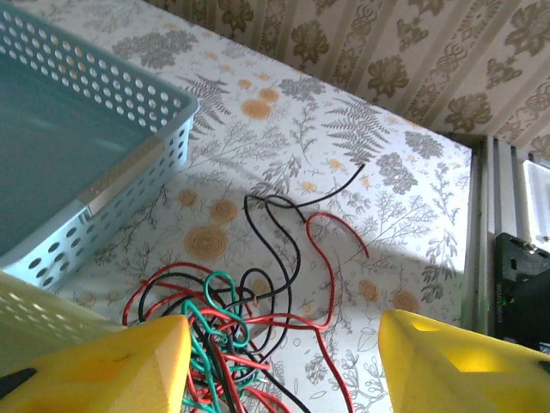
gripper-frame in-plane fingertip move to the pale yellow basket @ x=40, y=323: left: 154 mm, then down: 88 mm
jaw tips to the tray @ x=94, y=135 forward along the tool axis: 286 mm
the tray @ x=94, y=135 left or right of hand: left
